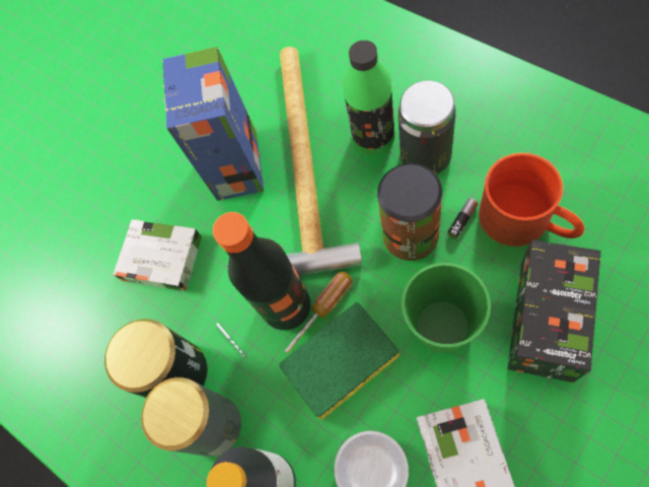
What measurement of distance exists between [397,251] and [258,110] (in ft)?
0.946

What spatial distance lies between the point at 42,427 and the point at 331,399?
342 millimetres

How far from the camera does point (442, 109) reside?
0.654 m

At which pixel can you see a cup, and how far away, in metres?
(445,306), 0.688 metres

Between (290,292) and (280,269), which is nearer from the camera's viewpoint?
(280,269)

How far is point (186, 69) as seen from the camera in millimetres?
652

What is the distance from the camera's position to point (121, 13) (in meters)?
0.931

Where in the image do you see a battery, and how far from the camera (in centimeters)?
[462,218], 71.4 centimeters

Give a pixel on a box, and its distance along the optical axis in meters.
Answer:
(555, 311), 0.601 meters

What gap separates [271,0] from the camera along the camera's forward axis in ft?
2.945

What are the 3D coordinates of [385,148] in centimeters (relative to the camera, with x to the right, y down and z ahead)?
(7.7, -12.0, 77.2)

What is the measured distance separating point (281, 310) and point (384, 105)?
0.846 ft

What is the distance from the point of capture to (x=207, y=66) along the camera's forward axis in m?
0.649

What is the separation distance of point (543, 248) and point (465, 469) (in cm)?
23.5

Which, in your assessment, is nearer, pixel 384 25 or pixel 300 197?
pixel 300 197

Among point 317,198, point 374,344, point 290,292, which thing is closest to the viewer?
point 290,292

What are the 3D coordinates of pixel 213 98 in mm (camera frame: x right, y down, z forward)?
(-115, -149, 632)

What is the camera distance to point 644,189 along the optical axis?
0.710 m

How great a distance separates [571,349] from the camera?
0.586 meters

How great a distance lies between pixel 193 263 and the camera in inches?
29.68
